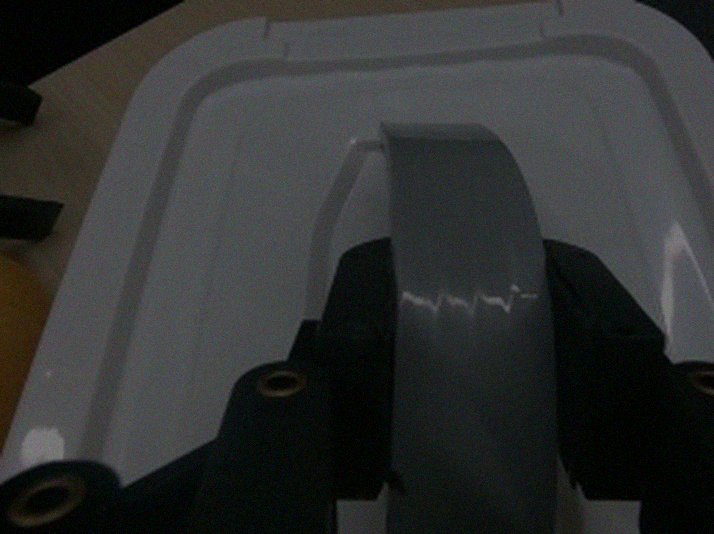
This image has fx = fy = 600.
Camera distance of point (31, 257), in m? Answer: 0.337 m or so.
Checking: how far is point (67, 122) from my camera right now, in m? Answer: Its depth is about 0.391 m.
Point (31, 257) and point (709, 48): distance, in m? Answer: That's roughly 1.436 m.
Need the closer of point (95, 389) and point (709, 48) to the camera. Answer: Point (95, 389) is closer to the camera.
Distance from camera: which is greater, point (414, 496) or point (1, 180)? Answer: I'd go with point (1, 180).
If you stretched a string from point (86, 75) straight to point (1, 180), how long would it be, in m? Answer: Looks like 0.094 m.
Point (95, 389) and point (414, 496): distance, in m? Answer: I'd say 0.071 m.
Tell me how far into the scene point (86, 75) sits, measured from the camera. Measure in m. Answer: About 0.415 m.
